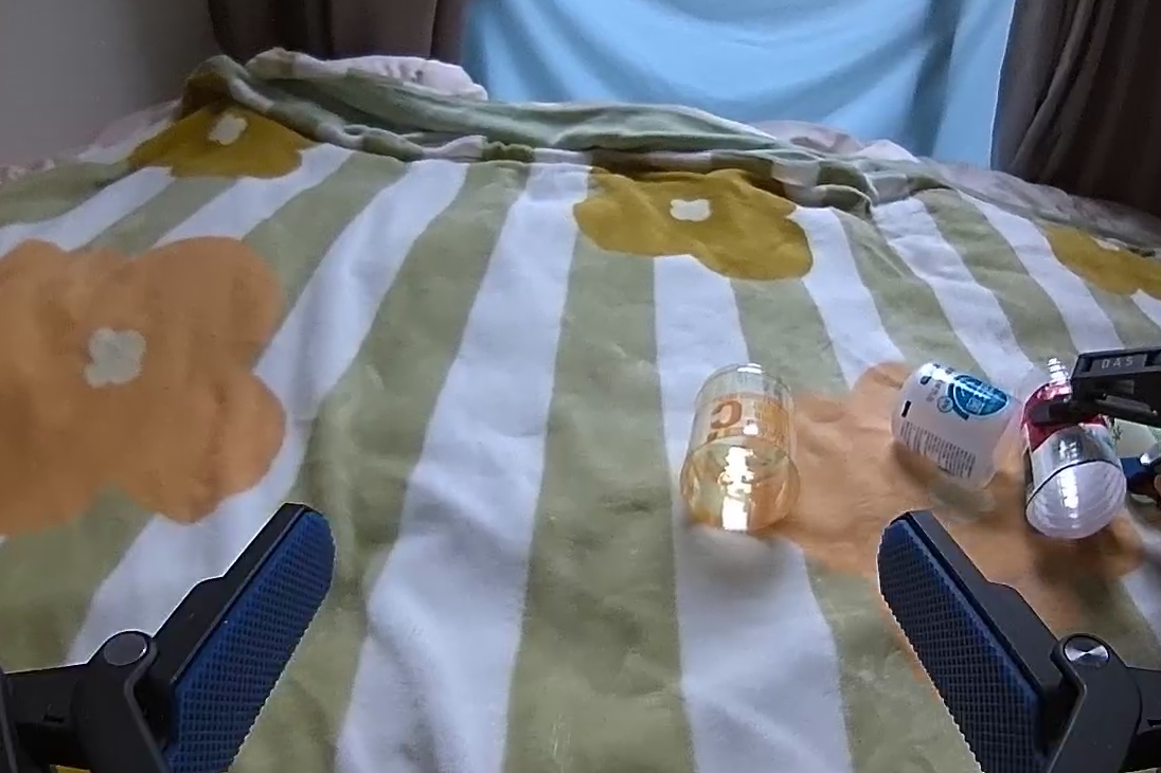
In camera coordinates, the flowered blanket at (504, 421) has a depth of 38.2 centimeters.
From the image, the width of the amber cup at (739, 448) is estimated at 5.3 centimeters.
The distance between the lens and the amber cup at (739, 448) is 31.4 centimeters.
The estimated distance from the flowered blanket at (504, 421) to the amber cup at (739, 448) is 14.3 centimeters.
